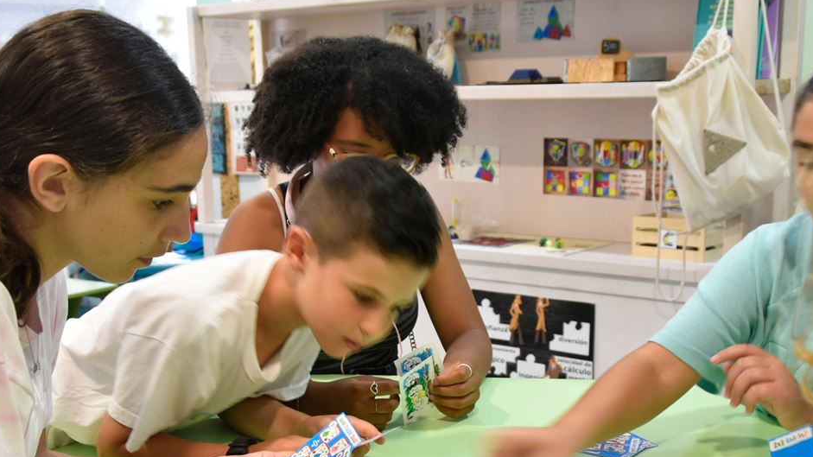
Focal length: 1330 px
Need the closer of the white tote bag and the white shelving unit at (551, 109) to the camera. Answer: The white tote bag sits closer.
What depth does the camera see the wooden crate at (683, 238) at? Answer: 9.4 feet.
